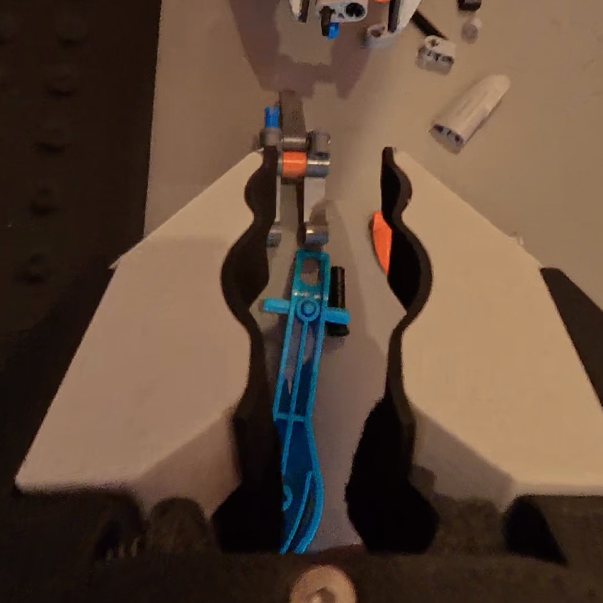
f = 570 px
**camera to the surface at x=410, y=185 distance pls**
Approx. 0.112 m.

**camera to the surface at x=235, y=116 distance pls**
Approx. 0.215 m.

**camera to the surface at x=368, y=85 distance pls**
Approx. 0.224 m.

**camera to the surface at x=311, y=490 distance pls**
Approx. 0.179 m.

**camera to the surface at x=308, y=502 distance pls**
Approx. 0.178 m.

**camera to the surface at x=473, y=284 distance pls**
Approx. 0.090 m.

